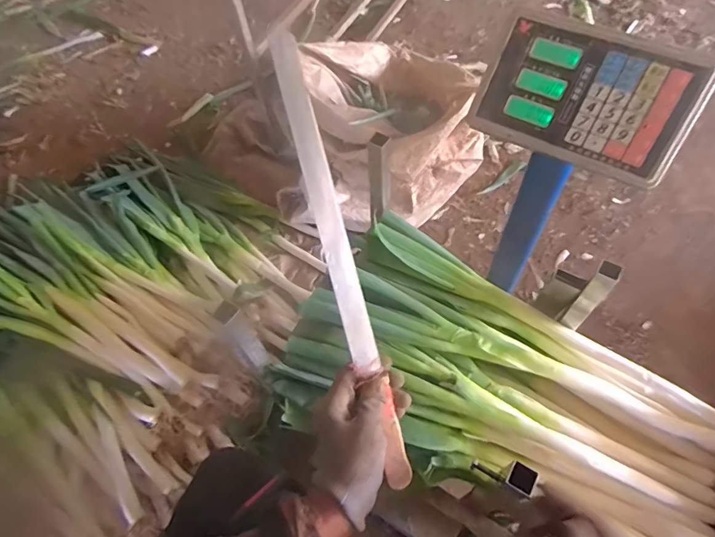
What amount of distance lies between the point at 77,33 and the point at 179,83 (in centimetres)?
52.5

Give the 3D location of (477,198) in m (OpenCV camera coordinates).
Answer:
(0.344, -0.199, 1.262)

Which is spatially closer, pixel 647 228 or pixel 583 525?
pixel 583 525

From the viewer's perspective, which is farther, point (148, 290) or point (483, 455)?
point (148, 290)

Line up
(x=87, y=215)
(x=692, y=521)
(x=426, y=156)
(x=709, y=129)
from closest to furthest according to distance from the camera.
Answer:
(x=692, y=521)
(x=426, y=156)
(x=87, y=215)
(x=709, y=129)

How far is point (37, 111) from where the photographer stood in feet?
4.94

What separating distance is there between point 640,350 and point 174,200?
1219 mm

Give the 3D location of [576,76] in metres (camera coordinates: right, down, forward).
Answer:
(0.262, -0.230, 0.529)

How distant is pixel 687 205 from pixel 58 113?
6.504 feet

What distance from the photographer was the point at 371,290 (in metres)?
0.62

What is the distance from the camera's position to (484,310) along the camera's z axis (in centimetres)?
67.2

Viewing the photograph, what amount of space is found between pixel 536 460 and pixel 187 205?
1064 millimetres

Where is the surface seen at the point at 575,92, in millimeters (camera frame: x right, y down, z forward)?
(263, -212, 532)

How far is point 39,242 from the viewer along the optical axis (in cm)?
98.2

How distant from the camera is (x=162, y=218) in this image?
1161 millimetres

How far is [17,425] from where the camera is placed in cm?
79.5

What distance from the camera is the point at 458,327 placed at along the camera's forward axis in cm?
62.2

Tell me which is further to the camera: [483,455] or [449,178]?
[449,178]

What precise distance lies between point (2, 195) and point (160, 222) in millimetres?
575

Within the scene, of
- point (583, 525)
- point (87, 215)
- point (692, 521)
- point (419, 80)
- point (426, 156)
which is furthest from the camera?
point (419, 80)

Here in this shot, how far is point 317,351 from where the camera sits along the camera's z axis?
0.65 metres

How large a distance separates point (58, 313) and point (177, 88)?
102.8 cm

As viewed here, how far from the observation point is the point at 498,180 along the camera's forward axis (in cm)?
128.6
